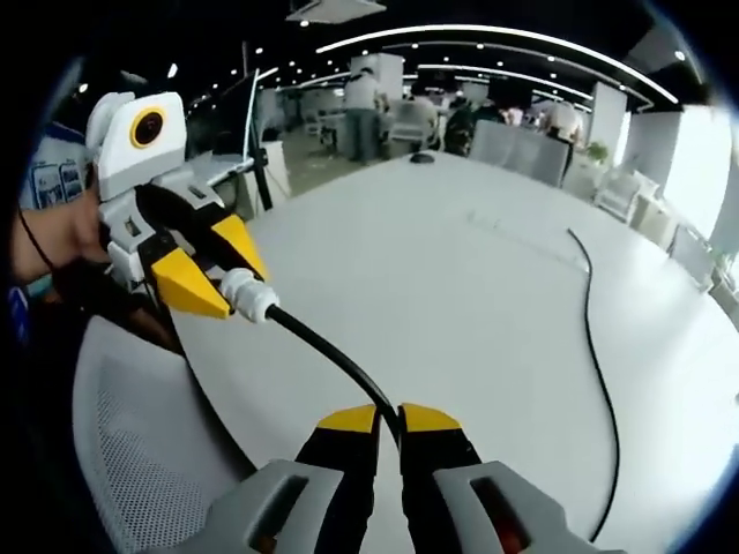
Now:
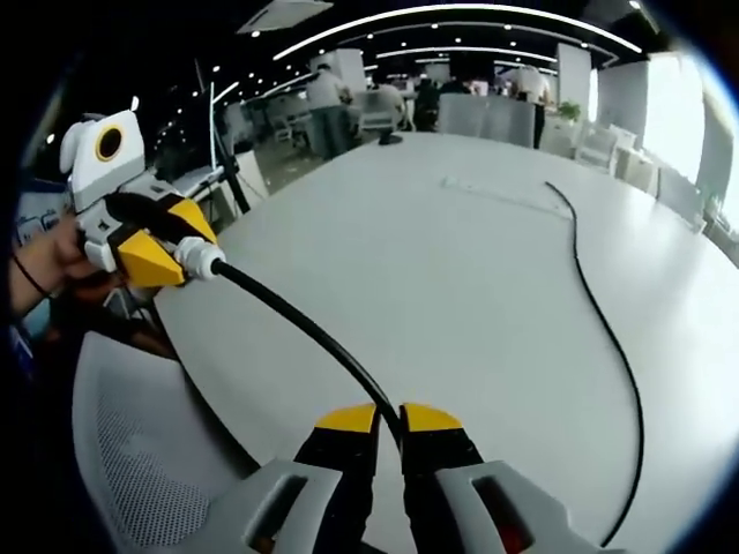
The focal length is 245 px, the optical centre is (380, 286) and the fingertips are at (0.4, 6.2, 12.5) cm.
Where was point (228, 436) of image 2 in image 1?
[227, 437]
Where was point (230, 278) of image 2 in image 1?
[277, 320]
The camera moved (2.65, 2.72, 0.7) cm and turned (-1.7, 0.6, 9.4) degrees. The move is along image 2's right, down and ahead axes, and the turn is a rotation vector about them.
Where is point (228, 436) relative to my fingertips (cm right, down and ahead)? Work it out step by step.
In image 1: (227, 437)
Lens distortion: too large to triangulate
Estimated depth ~ 19.5 cm
Right of the camera ~ -17.0 cm
Down from the camera ~ 16.8 cm
From the fingertips = (right, down, depth) - fingertips = (-17.0, 16.8, 19.5) - (0.4, 6.2, 12.5) = (-17.4, 10.6, 7.0) cm
Between the fingers? no
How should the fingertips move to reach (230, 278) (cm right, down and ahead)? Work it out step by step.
In image 1: (277, 320)
Lens distortion: too large to triangulate
Estimated depth ~ 10.0 cm
Right of the camera ~ -7.1 cm
Down from the camera ~ -0.4 cm
From the fingertips = (right, down, depth) - fingertips = (-7.1, -0.4, 10.0) - (0.4, 6.2, 12.5) = (-7.5, -6.6, -2.5) cm
Between the fingers? no
